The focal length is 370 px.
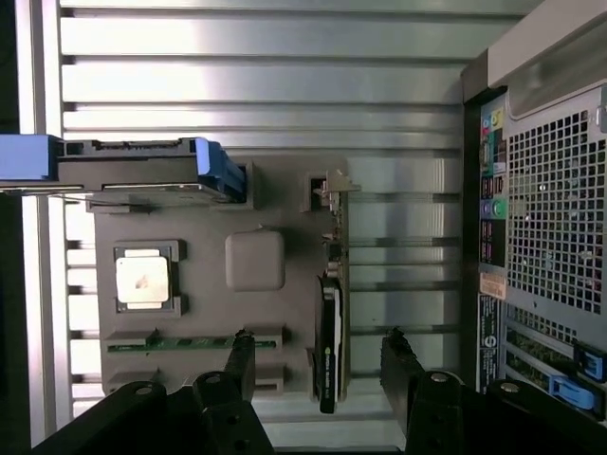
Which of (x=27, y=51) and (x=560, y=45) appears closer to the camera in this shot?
(x=560, y=45)

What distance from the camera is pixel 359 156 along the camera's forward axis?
0.328 m

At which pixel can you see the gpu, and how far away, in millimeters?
[328,351], 252 millimeters

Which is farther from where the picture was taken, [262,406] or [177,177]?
[262,406]

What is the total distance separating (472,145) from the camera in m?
0.313

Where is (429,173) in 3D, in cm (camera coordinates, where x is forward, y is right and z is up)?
(33.0, 11.2, 5.1)

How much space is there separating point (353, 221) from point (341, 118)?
90 millimetres

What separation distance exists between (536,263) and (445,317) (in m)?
0.108

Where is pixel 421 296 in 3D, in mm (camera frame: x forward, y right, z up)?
(334, 107, -58)

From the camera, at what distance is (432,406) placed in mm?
88

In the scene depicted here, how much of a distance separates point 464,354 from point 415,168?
16.9 centimetres

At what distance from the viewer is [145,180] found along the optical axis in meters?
0.171

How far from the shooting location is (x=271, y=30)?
322 millimetres

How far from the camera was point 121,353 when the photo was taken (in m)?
0.297

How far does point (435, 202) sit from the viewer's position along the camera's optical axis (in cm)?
33.1

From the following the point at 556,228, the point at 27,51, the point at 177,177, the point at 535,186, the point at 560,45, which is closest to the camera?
the point at 177,177

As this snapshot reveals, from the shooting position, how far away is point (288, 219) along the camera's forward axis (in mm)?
324

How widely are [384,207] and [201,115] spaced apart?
0.179 m
